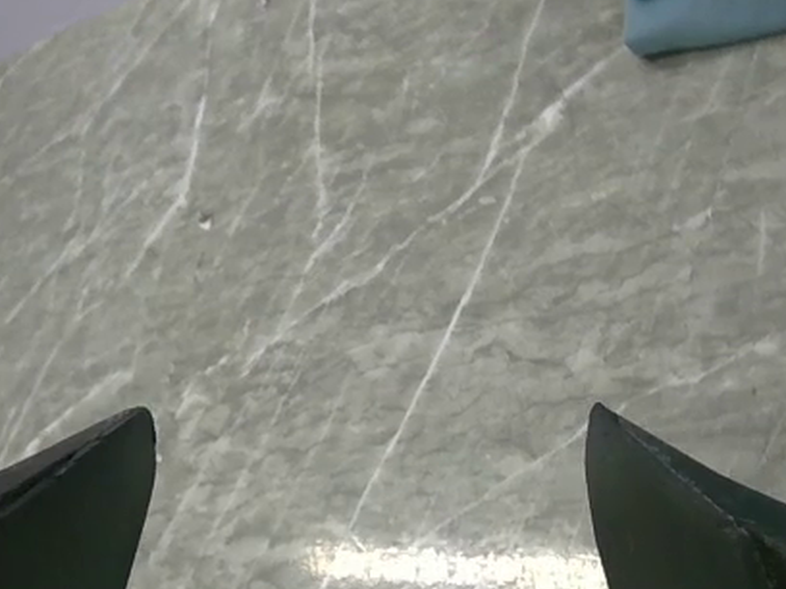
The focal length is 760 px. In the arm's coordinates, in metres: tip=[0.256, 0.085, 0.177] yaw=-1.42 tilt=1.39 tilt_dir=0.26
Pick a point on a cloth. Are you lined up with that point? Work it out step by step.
Cloth: at (738, 6)
Where the gripper would land, going straight down: (618, 575)
Gap right in the image ≈ 0.091 m
Gap up in the image ≈ 0.234 m
Image right, in the arm's axes = (cos(yaw), sin(yaw)) = (cos(-1.42), sin(-1.42)) = (0.150, -0.989)
Image up, in the arm's axes = (-sin(yaw), cos(yaw)) = (0.989, 0.150)
Move = gap right × image right + gap up × image up = 0.091 × (0.150, -0.989) + 0.234 × (0.989, 0.150) = (0.245, -0.055) m
Target = tip + move = (0.256, 0.085) + (0.245, -0.055) = (0.501, 0.030) m
Length of the move = √(0.245² + (-0.055)²) = 0.251 m
Lined up (within 0.02 m)? 0.251 ≥ 0.02, so no
